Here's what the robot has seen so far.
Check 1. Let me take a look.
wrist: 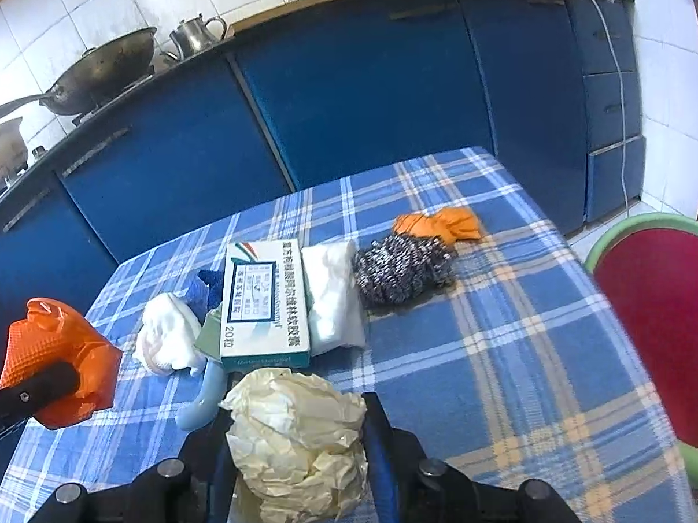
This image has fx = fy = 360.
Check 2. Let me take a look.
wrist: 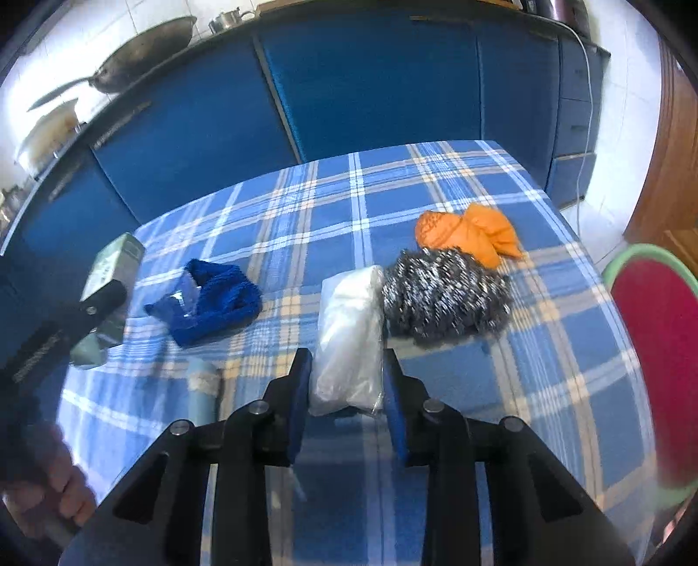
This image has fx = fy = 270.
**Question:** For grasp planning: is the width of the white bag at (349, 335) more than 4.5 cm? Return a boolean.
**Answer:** false

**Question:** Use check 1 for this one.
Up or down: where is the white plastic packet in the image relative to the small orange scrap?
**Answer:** down

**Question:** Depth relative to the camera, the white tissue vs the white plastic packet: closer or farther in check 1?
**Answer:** closer

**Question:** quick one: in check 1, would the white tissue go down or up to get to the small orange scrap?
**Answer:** up

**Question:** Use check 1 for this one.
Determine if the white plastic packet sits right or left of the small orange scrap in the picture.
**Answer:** left

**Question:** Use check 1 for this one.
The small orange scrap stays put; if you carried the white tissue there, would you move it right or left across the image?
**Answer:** right

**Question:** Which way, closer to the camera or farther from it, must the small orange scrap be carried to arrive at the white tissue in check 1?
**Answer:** closer

